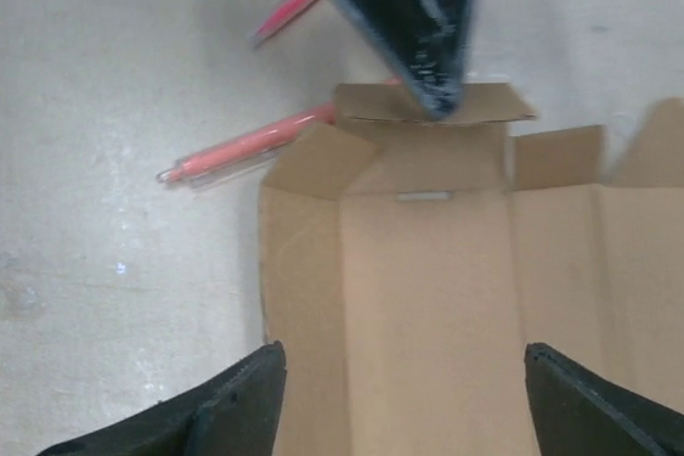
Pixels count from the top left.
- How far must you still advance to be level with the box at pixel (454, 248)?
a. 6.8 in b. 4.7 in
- b.
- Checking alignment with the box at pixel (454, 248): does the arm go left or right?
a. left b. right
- b.
